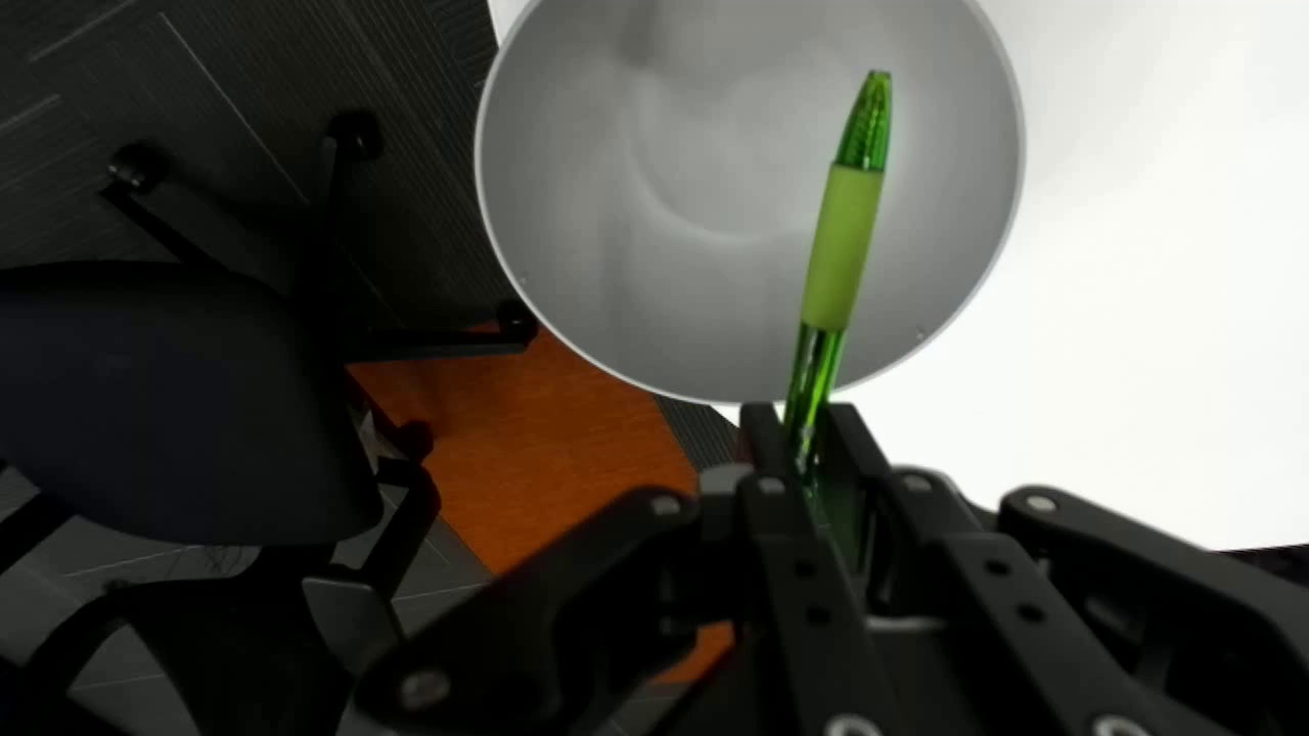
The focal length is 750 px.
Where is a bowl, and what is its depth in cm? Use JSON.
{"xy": [661, 116], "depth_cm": 29.1}
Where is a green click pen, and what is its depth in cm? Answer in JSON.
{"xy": [847, 216], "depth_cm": 14.8}
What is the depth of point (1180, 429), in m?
0.360
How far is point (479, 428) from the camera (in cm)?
140.4
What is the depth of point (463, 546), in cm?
163.7
